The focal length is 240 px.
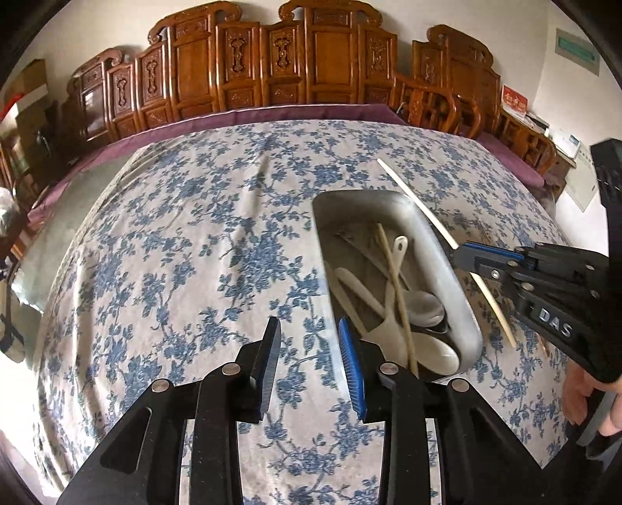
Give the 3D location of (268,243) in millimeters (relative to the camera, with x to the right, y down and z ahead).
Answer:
(-50, -24, 278)

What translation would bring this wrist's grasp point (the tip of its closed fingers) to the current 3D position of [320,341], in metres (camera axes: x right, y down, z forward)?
(0.009, 0.035, 0.079)

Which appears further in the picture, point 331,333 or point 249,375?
point 331,333

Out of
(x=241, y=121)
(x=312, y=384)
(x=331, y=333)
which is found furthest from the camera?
(x=241, y=121)

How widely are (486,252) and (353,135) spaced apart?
458 mm

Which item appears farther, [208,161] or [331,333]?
[208,161]

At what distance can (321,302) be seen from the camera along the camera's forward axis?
0.234 meters

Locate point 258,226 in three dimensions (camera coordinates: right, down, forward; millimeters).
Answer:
(-66, -48, 295)

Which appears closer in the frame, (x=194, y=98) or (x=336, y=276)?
(x=336, y=276)

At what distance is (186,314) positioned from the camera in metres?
0.219

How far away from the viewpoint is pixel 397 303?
221 millimetres

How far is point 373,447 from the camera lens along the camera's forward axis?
15.0cm

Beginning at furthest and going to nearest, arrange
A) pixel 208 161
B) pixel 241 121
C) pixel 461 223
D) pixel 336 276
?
1. pixel 241 121
2. pixel 208 161
3. pixel 461 223
4. pixel 336 276

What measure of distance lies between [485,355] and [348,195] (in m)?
0.238

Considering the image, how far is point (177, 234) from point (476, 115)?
0.992 m

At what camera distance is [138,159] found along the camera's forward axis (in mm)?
442

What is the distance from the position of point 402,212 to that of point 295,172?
0.633ft

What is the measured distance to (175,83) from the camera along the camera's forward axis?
81.3 centimetres

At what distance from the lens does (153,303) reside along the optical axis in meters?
0.223

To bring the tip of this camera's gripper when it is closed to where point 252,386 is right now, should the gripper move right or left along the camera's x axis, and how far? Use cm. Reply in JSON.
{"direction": "left", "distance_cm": 2.1}

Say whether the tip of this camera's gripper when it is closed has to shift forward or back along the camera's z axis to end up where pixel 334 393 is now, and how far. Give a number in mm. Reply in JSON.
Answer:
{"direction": "forward", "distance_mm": 50}

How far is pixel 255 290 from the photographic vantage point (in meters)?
0.240

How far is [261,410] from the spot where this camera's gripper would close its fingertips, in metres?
0.065

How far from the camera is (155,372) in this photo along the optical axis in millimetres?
178

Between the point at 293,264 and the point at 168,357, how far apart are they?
16.6 centimetres

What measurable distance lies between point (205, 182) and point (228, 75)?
0.956 m

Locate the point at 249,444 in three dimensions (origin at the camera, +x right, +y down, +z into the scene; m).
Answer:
(-0.050, 0.147, 0.149)
